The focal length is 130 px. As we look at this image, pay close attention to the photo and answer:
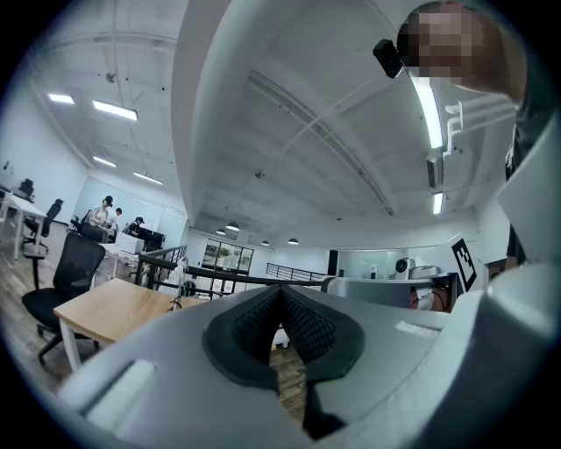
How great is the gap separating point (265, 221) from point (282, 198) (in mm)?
2686

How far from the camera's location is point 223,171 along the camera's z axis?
378.5 cm

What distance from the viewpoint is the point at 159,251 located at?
1579 millimetres

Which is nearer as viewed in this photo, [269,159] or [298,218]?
[269,159]

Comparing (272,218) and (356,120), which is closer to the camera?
(356,120)

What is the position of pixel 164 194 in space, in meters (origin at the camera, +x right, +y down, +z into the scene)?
(-4.857, -1.179, 4.469)

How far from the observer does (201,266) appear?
6318 mm

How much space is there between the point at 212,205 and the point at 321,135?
605.4cm

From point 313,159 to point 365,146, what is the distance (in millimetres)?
1155

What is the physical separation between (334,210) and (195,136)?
16.388 ft

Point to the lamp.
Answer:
(181, 285)

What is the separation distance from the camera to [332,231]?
567.7cm

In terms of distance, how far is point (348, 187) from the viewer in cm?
350.7

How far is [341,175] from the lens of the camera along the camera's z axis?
314.3 cm

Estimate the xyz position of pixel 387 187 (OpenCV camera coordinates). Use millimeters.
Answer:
(2818, -924, 2874)

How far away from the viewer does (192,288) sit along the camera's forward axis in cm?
120.1

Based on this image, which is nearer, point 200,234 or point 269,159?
point 269,159

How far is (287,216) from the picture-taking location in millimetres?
6351
